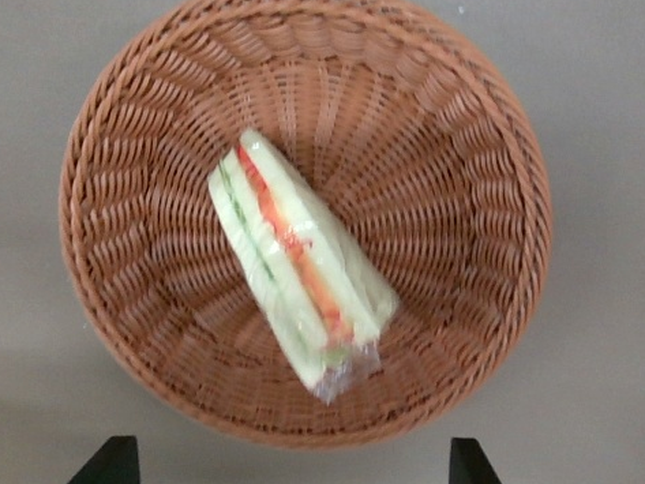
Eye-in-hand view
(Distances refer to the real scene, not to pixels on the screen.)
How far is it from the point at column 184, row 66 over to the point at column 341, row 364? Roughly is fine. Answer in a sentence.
The direct distance between the point at column 184, row 66 and the point at column 341, row 364 works out to 7 inches.
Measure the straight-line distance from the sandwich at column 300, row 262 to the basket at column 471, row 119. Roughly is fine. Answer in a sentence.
A string stretched from the sandwich at column 300, row 262 to the basket at column 471, row 119 would measure 5 inches.
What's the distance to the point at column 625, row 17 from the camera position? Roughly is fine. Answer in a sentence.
The range from the camera to the point at column 625, row 17 is 12 inches.
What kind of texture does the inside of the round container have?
It has a woven, wicker-like texture with strands radiating out from the center.
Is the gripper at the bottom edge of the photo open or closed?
It is open.
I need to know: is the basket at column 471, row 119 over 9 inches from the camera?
Yep.
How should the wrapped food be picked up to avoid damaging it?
Grip it gently across its narrow sides so the soft bread and filling don't get squashed.
